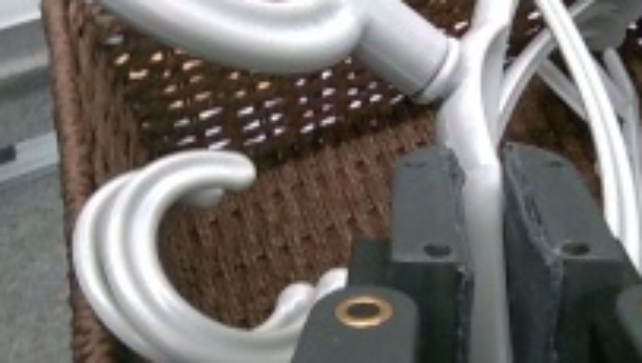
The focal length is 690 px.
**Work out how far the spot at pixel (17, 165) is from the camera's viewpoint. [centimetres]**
124.9 centimetres

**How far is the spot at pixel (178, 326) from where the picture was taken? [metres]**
0.141 metres

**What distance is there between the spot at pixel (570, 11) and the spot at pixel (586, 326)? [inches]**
10.5 inches

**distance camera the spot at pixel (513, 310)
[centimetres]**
8.4 centimetres

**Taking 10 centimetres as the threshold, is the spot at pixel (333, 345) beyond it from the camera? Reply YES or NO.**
NO

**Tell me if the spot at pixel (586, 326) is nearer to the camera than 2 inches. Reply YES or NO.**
NO

